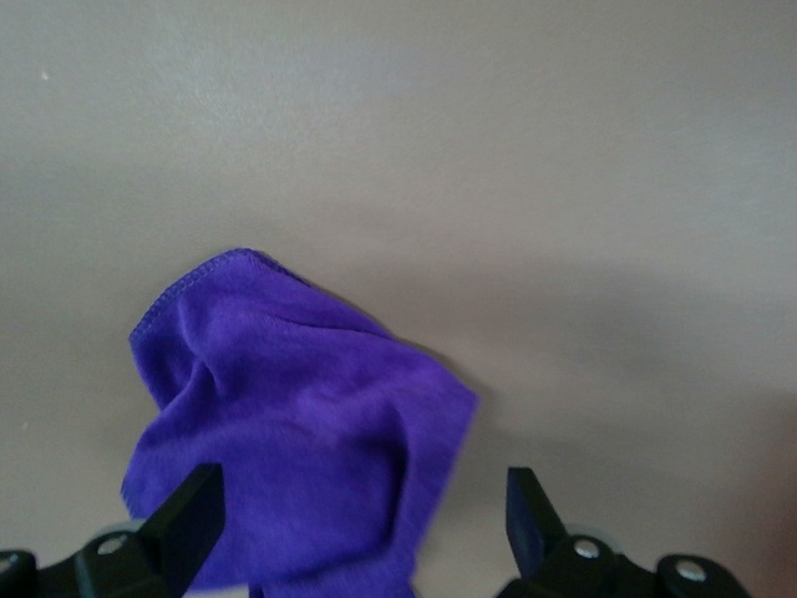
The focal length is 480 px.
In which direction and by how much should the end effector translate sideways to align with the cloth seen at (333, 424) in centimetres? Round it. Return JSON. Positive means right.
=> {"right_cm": -2}
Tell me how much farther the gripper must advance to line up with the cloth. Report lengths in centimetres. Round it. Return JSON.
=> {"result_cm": 4}
